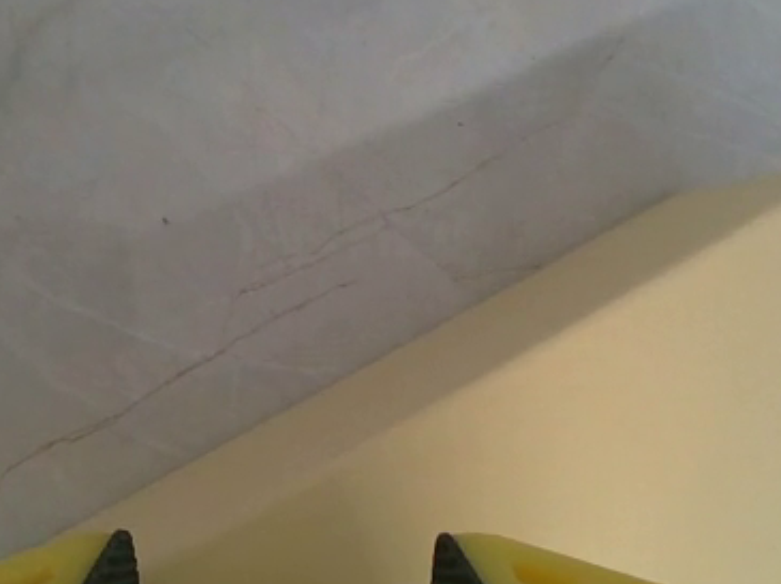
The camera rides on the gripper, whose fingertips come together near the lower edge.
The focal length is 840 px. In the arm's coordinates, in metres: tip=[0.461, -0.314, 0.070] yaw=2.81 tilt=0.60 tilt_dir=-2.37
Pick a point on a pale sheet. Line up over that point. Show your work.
Pale sheet: pixel (630, 409)
Going straight down, the gripper lands at: (269, 565)
Gap right in the picture ≈ 0.048 m
Gap up in the picture ≈ 0.017 m
Picture right, in the arm's axes = (cos(yaw), sin(yaw)) = (cos(2.81), sin(2.81)) = (-0.946, 0.326)
Picture up, in the arm's axes = (-sin(yaw), cos(yaw)) = (-0.326, -0.946)
Move = gap right × picture right + gap up × picture up = 0.048 × (-0.946, 0.326) + 0.017 × (-0.326, -0.946) = (-0.051, 0.000) m
Goal = tip + move = (0.461, -0.314) + (-0.051, 0.000) = (0.410, -0.314) m
Length of the move = √((-0.051)² + 0.000²) = 0.051 m
Lined up before moving (within 0.02 m)? 0.051 ≥ 0.02, so no
